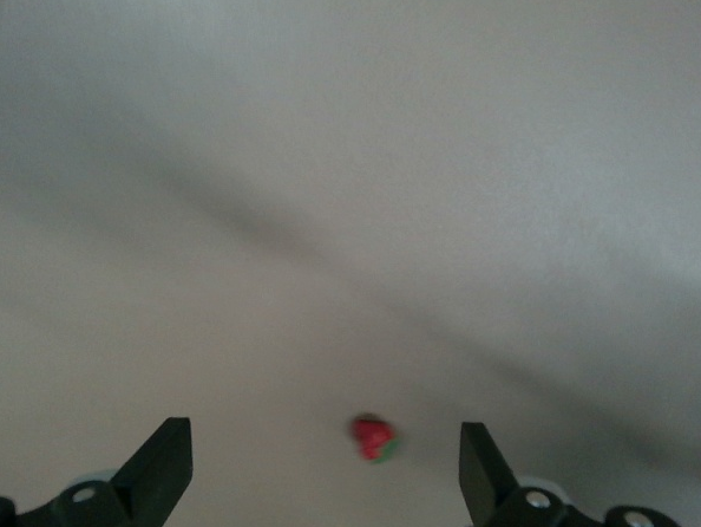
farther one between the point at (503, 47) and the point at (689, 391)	The point at (689, 391).
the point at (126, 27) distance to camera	30.6 cm.
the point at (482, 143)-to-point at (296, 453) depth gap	6.5 cm.
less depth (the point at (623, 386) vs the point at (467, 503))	The point at (467, 503).
